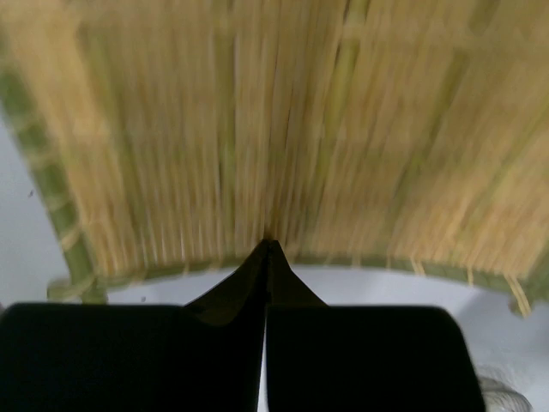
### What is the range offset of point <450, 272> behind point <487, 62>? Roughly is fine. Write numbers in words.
seven centimetres

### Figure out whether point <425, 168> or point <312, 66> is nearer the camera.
point <312, 66>

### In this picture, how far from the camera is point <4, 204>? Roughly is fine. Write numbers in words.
thirteen centimetres

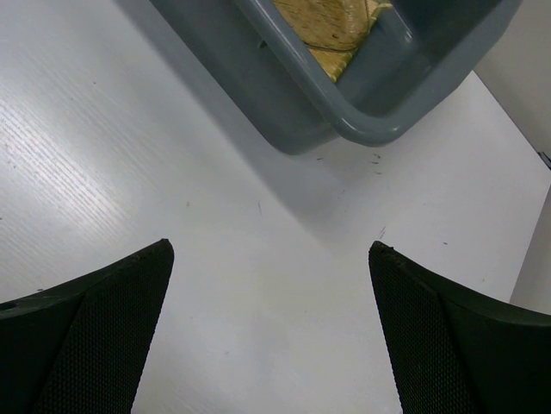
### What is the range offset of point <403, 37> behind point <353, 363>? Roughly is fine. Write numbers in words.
fourteen centimetres

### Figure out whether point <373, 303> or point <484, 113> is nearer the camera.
point <373, 303>

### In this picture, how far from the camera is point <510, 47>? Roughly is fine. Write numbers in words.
fifty-four centimetres

